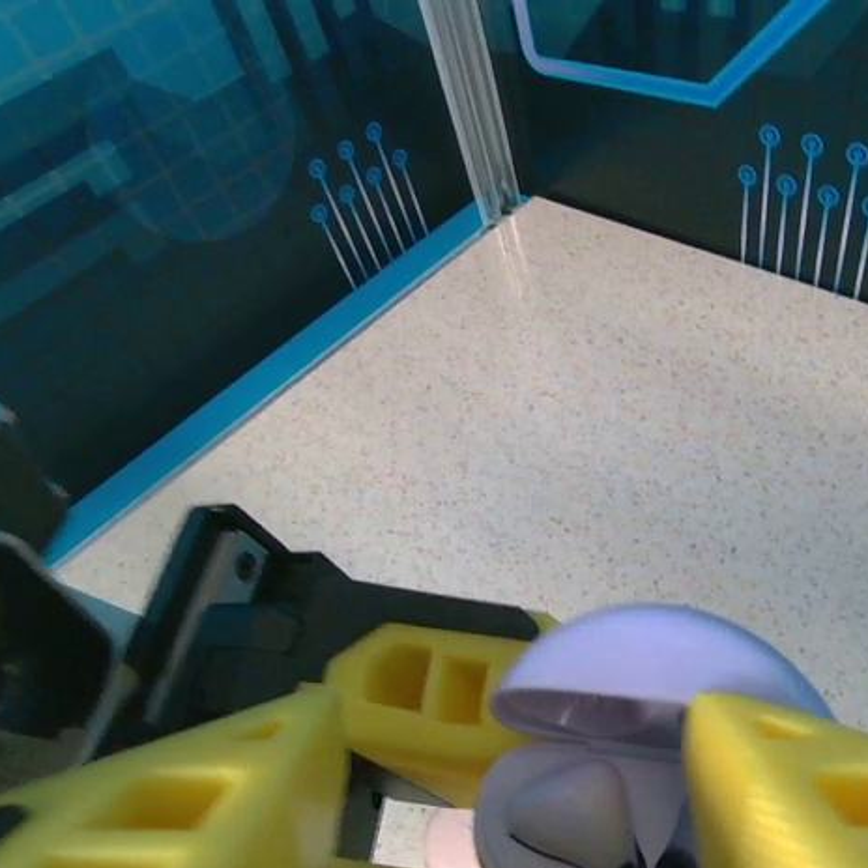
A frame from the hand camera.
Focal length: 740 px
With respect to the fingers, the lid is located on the right.
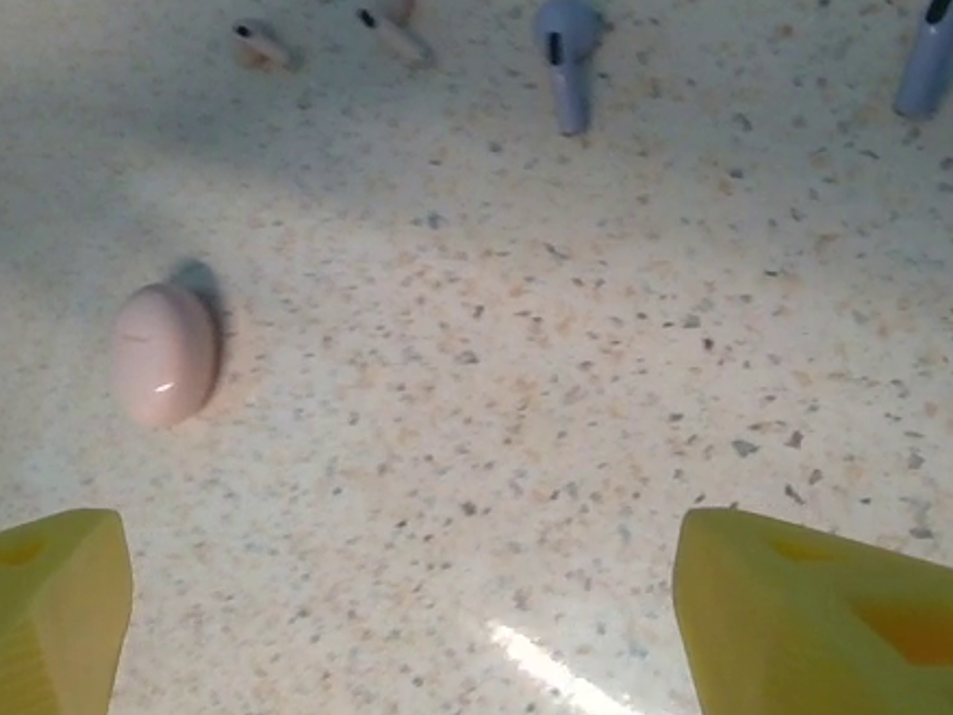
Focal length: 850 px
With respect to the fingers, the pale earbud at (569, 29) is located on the right.
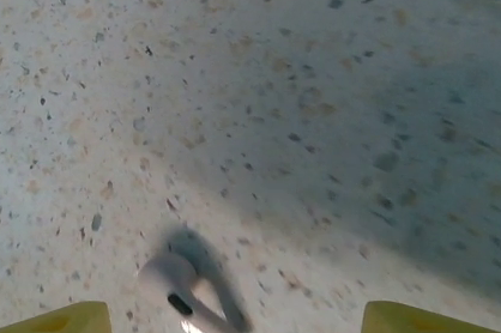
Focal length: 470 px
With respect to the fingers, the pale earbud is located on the left.
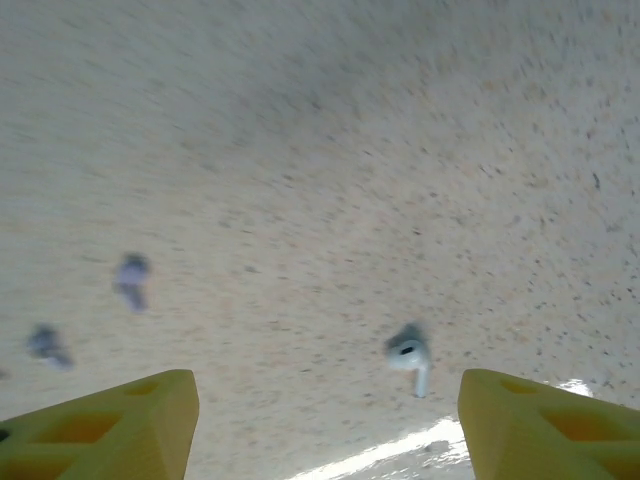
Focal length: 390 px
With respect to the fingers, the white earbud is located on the right.
